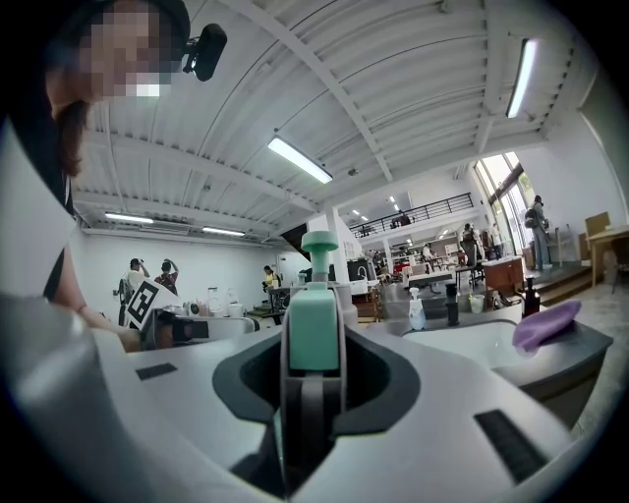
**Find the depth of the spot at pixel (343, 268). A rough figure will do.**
Looks like 330 centimeters.

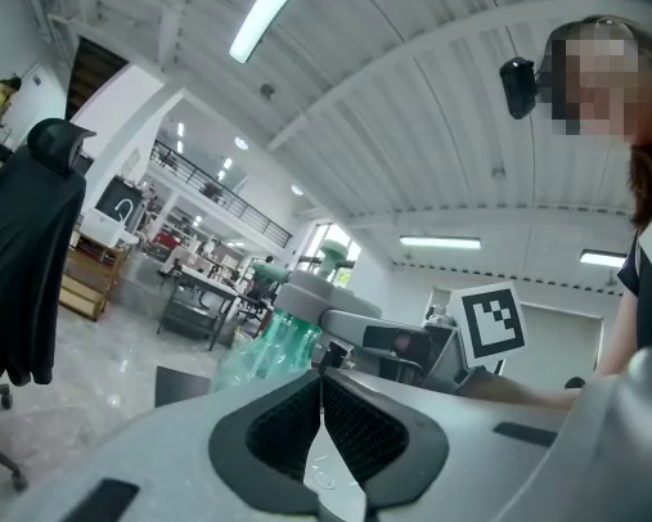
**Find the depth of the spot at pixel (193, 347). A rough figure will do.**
Looks like 182 centimeters.

